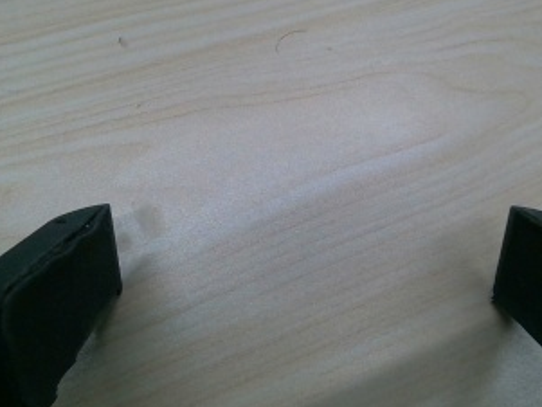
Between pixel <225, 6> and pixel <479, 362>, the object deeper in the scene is pixel <225, 6>.
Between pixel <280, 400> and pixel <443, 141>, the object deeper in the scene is pixel <443, 141>.
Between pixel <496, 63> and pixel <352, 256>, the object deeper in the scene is pixel <496, 63>.
